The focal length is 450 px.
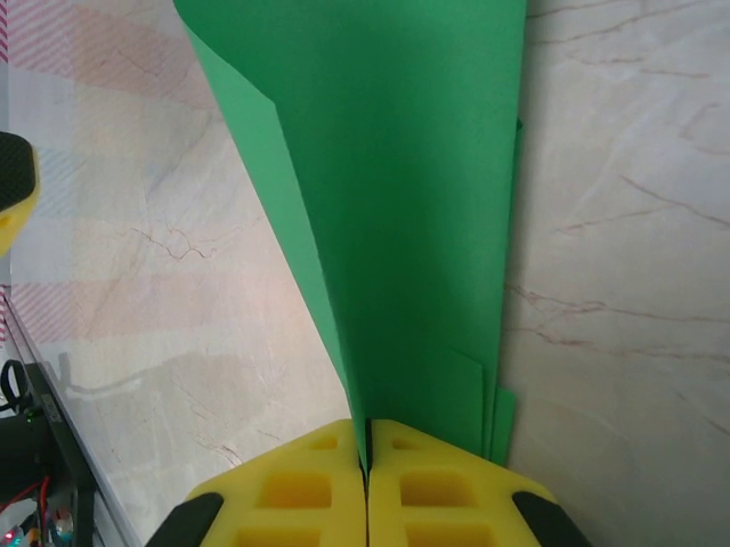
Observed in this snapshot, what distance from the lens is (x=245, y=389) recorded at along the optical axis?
0.141 meters

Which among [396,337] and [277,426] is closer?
[396,337]

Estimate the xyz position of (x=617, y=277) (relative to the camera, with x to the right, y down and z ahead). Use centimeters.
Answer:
(3.7, 0.0, 6.4)

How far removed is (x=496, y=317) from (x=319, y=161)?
0.152 feet

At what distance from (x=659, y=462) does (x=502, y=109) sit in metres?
0.057

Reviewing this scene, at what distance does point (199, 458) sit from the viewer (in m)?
0.168

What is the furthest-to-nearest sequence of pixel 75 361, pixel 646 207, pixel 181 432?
pixel 75 361
pixel 181 432
pixel 646 207

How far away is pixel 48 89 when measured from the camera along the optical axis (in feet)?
1.096

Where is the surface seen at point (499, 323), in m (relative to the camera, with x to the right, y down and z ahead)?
(0.024, 0.008, 0.077)

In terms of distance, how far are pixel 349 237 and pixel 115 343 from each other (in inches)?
7.82

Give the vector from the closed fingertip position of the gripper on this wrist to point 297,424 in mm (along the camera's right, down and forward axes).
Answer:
(-18, 6, 29)

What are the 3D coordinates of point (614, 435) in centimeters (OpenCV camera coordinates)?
(3.7, 2.4, 6.5)

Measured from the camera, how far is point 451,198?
8.0 centimetres

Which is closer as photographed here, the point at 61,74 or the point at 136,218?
the point at 136,218

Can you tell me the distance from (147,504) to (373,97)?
0.216 meters

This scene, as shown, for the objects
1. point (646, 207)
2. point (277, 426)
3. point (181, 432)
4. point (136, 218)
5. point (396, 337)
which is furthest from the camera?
point (136, 218)

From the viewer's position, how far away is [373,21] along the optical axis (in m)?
0.085

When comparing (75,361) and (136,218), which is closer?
(136,218)

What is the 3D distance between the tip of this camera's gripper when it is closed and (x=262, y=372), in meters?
0.051

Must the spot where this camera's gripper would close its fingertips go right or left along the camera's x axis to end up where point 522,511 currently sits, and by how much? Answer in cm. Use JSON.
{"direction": "right", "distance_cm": 1.9}

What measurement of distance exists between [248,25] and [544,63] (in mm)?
61

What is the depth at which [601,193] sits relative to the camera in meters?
0.065

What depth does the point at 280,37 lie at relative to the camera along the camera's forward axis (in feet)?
0.302

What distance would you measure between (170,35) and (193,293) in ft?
0.330

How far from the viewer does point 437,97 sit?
0.080 metres

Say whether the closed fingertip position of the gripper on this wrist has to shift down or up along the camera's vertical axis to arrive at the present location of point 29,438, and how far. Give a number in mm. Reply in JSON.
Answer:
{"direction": "down", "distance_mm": 83}

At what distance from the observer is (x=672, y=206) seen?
5.9 centimetres
